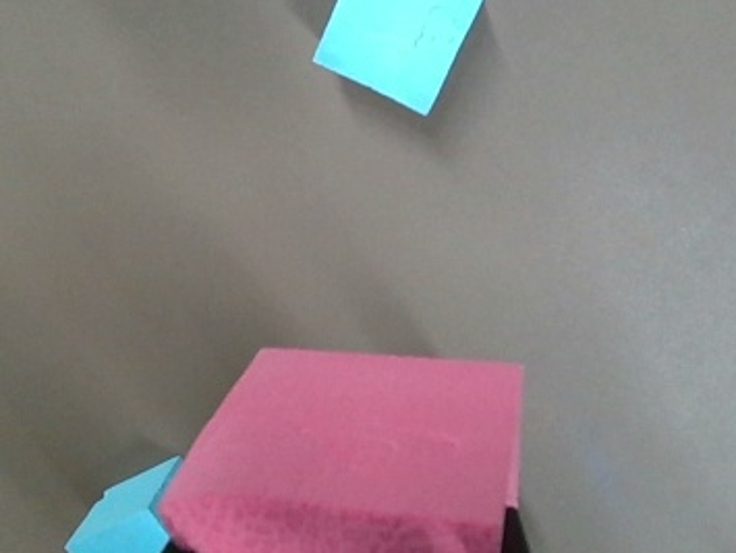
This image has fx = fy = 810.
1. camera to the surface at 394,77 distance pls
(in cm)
36.7 centimetres
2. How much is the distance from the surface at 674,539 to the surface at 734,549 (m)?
0.039 metres
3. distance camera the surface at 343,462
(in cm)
13.8 centimetres
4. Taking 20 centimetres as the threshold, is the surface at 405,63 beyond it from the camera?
Yes
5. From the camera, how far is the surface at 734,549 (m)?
0.495 metres
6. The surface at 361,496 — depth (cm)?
13.0 centimetres
